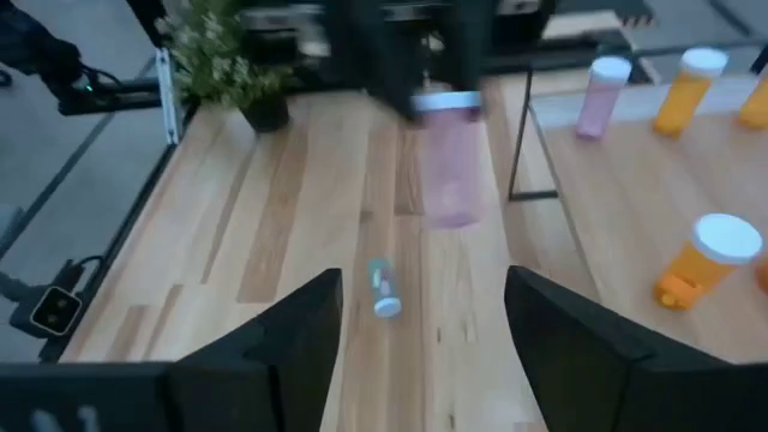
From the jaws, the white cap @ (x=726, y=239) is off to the right as seen in the photo.
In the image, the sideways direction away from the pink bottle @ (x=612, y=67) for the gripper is left.
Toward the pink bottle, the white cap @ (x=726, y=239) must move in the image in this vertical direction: up.
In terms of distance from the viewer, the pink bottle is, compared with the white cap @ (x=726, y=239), farther.
